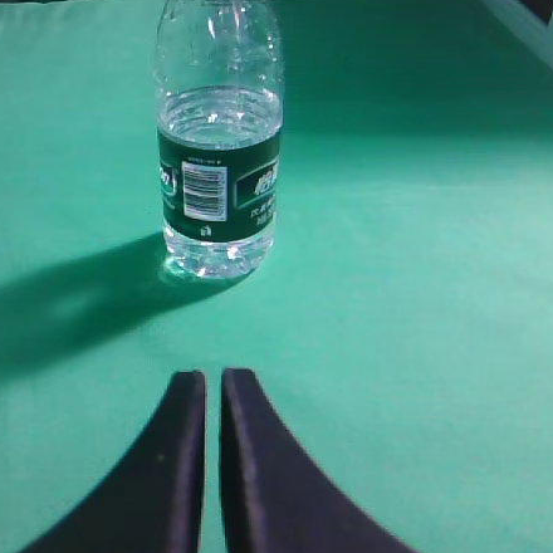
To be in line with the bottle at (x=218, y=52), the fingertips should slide 0.002 m to the right.
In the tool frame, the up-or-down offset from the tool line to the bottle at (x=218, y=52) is 0.059 m up.
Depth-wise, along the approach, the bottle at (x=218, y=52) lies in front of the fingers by 0.170 m.
